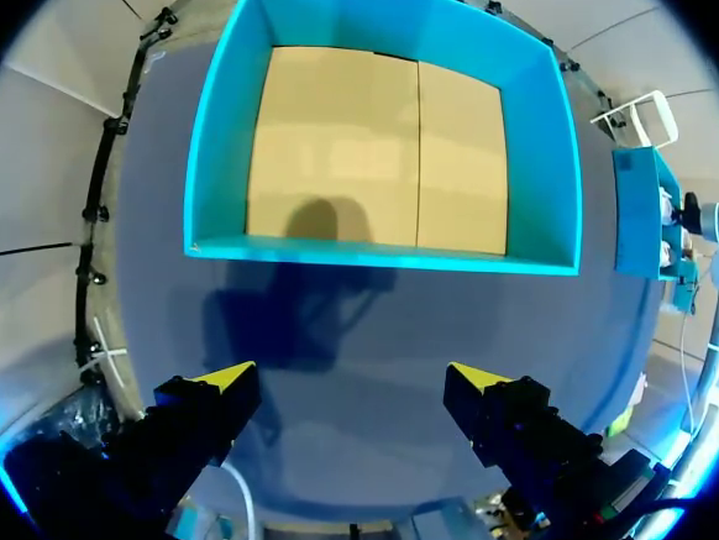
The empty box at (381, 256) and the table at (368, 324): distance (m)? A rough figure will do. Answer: 0.17 metres
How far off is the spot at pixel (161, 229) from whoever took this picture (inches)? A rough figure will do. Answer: 11 inches
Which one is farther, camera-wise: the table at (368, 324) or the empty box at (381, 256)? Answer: the table
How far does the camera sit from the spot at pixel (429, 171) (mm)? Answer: 312 millimetres
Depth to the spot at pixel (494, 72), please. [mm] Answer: 266 millimetres
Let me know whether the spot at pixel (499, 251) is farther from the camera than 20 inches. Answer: nope
